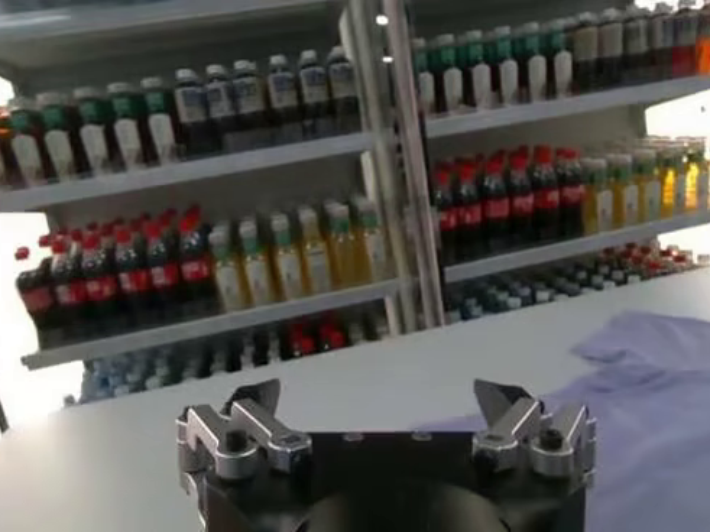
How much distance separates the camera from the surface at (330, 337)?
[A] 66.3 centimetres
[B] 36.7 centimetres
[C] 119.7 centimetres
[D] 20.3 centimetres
C
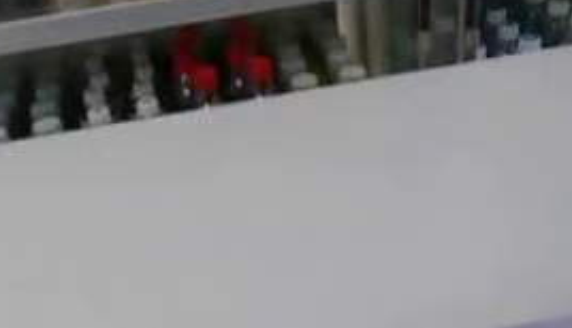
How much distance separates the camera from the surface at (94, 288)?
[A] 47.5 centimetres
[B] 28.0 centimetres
B
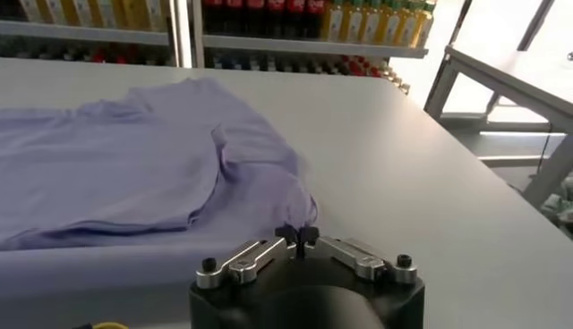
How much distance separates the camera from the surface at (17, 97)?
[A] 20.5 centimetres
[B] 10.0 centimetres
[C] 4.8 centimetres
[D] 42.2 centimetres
D
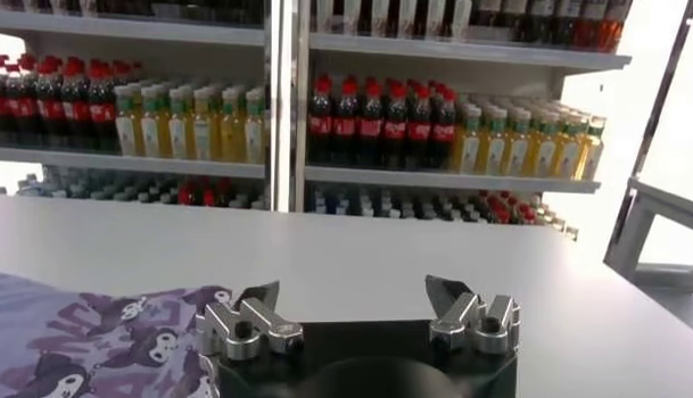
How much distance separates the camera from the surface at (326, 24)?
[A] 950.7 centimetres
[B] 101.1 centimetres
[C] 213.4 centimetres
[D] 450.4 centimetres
B
